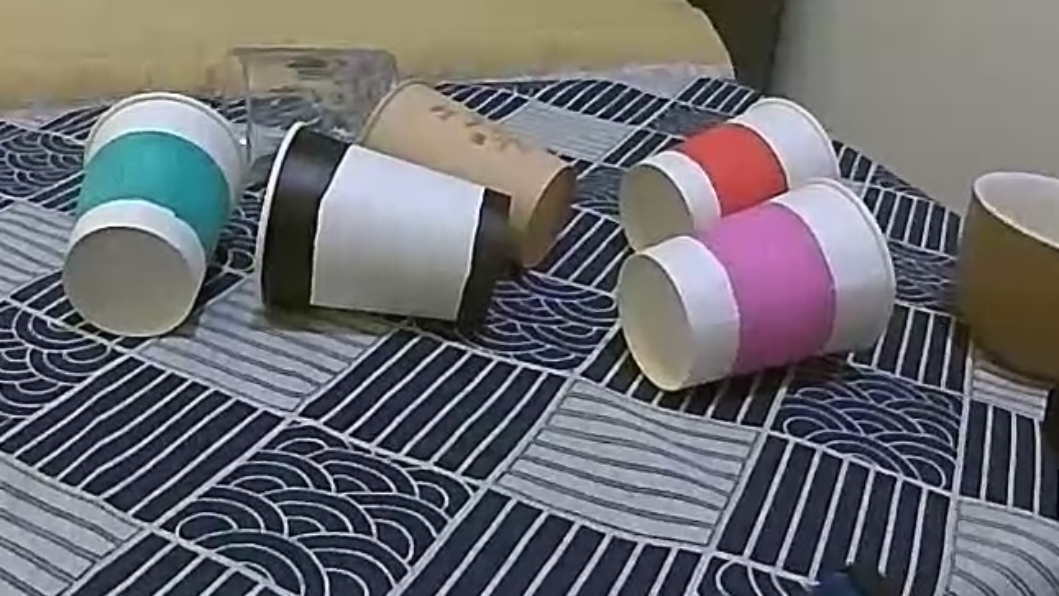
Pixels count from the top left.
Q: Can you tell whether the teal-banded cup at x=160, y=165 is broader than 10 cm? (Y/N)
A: N
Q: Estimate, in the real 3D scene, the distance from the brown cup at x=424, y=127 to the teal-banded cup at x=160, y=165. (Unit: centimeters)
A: Just about 12.0 cm.
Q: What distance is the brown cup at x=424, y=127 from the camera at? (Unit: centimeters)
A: I'd estimate 44.7 cm.
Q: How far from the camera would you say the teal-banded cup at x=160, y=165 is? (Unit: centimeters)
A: Its depth is about 39.5 cm.
